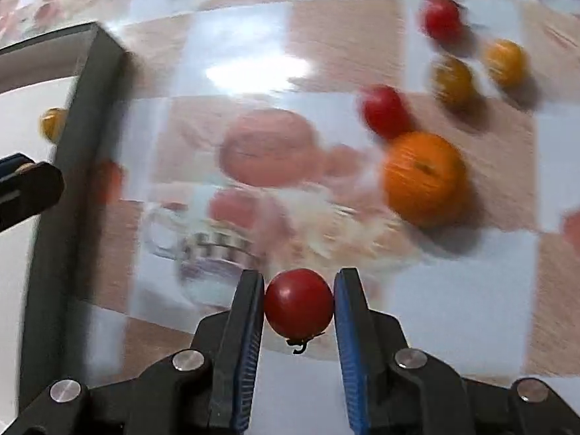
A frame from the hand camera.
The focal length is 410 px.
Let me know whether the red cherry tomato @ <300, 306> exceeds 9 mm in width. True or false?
true
